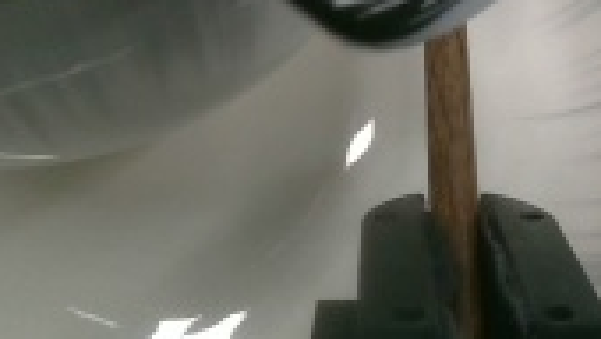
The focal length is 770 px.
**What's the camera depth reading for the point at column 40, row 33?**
about 2.9 inches

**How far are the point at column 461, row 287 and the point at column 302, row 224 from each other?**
about 1.7 inches

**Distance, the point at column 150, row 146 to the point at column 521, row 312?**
about 3.1 inches

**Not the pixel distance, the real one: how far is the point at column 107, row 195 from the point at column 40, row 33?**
about 2.5 inches

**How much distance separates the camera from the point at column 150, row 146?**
about 5.4 inches

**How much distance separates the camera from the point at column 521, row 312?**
about 3.0 inches

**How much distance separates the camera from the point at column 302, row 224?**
about 5.1 inches

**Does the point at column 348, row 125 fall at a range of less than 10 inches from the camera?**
yes

